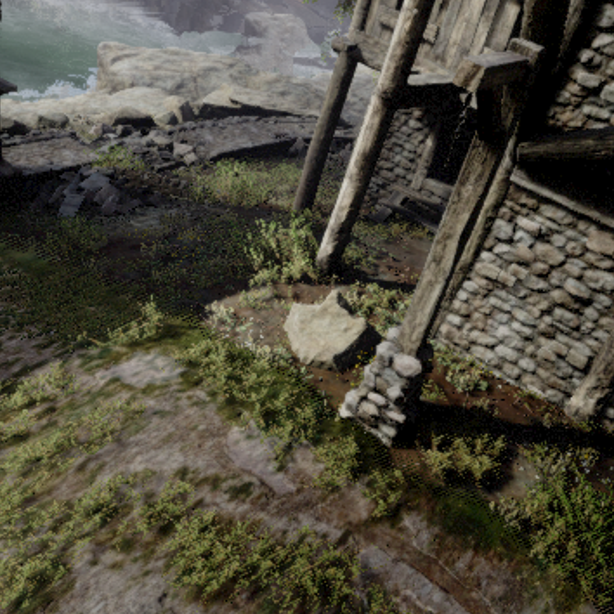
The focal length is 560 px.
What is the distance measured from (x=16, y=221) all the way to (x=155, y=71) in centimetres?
1458

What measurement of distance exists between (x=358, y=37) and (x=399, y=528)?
913 centimetres

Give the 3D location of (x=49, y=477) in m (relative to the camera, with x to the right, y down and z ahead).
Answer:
(-2.35, 1.55, 5.90)

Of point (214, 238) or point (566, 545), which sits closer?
point (566, 545)

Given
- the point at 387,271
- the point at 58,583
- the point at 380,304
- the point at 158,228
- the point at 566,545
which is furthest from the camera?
the point at 158,228

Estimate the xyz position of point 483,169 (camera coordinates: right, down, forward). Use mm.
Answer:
(1697, -1329, 5022)

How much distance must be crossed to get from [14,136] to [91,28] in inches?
1087

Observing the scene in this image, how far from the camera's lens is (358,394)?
22.7 feet

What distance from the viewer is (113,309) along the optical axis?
8.24 meters

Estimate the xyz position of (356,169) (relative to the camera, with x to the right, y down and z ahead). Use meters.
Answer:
(0.84, -2.28, 8.87)

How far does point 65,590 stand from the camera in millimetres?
5036

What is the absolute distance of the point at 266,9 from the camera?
60062 mm

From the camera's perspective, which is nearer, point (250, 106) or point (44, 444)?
point (44, 444)

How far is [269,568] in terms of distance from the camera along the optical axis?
532 centimetres

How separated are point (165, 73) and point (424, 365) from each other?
21193 mm

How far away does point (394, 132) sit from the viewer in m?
13.4

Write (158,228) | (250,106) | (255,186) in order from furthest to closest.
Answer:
(250,106)
(255,186)
(158,228)

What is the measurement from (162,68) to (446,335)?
20.5m

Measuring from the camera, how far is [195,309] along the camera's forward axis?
897 centimetres

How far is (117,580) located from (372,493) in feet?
7.76

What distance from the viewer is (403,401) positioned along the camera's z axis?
21.7 feet

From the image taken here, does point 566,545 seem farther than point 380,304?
No

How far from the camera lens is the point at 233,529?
18.0 ft
